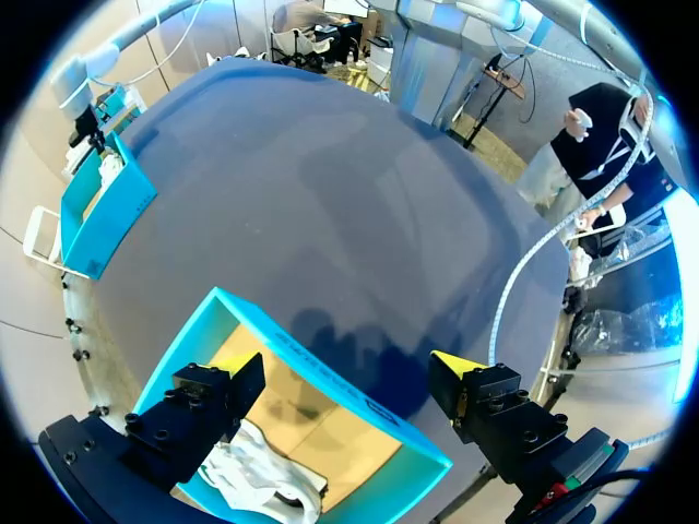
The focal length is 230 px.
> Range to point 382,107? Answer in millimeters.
Relative to the camera, point 382,107 sits at a depth of 551 millimeters.
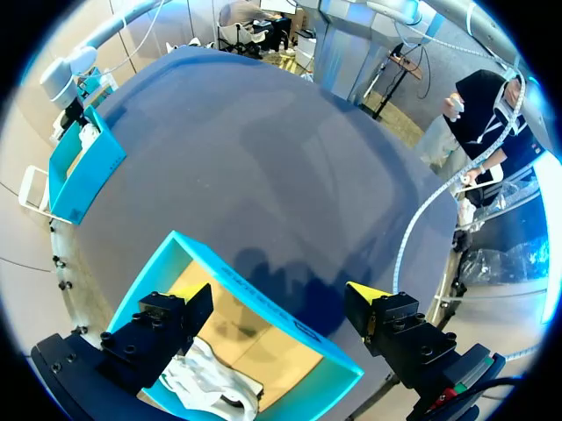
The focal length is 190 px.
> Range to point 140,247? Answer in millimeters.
Relative to the camera, point 140,247 sits at a depth of 350 millimeters.
